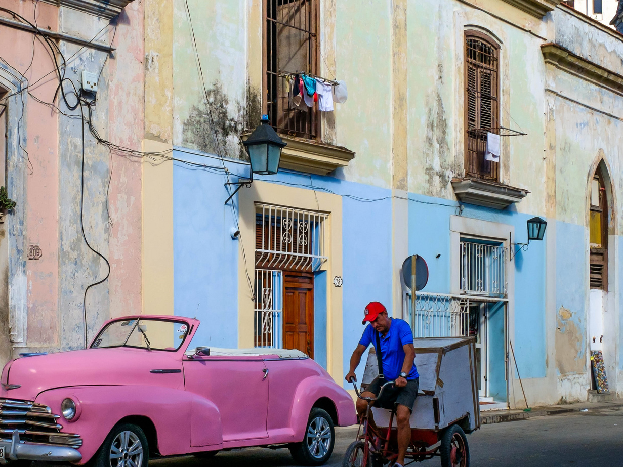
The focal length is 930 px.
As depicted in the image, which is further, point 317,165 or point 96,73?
point 317,165

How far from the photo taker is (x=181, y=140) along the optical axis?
13137 millimetres

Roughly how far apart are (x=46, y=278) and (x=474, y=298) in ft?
32.5

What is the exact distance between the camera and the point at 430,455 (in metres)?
8.62

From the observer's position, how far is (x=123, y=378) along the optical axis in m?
8.29

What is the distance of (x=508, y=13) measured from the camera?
20.3 meters

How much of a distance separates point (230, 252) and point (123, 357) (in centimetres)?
531

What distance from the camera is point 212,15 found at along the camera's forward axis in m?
13.7

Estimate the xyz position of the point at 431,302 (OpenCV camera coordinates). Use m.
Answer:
(2.28, 1.30, 17.57)

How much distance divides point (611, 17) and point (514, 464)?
56798 millimetres

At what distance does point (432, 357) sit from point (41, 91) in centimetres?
600

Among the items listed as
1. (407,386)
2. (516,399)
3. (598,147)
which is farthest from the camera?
(598,147)

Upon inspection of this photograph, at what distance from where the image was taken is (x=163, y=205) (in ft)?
41.8

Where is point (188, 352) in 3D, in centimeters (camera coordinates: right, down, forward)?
(-119, 114, 893)

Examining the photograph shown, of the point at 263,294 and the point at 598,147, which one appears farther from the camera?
the point at 598,147

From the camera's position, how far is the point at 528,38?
2080cm

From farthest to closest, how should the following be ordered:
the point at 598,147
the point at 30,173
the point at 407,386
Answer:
the point at 598,147 → the point at 30,173 → the point at 407,386

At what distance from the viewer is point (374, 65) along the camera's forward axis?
16624 millimetres

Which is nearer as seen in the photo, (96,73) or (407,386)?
(407,386)

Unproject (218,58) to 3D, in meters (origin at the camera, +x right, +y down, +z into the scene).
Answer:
(-1.38, -2.58, 13.76)

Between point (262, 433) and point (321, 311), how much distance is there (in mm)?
6034

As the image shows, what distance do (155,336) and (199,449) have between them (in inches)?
48.0

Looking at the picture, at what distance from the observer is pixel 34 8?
11.5 metres
